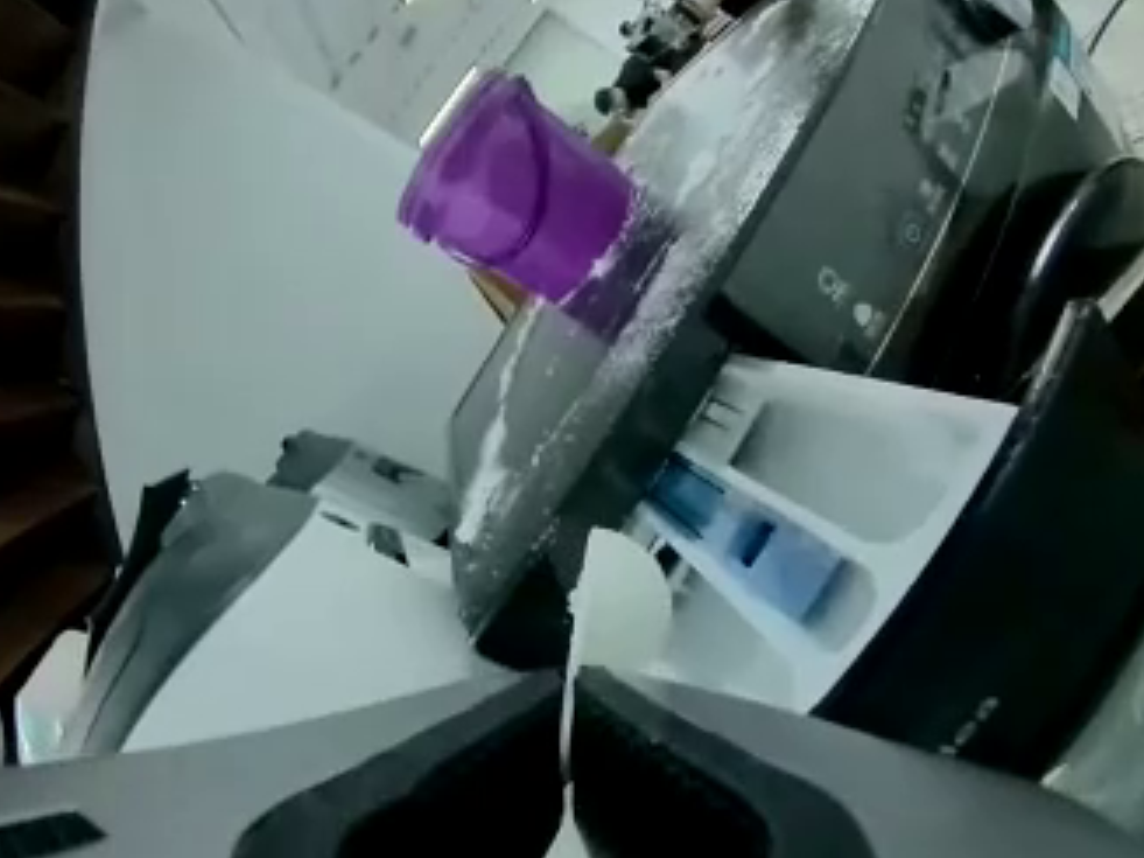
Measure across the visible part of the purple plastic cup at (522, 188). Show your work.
True size ≈ 14.3 cm
Edges: (467, 260), (570, 127)
Size in the image = √((570 - 467)² + (260 - 127)²) = 168 px
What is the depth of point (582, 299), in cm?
42.6
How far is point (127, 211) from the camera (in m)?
1.272
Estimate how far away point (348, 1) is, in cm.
275.9
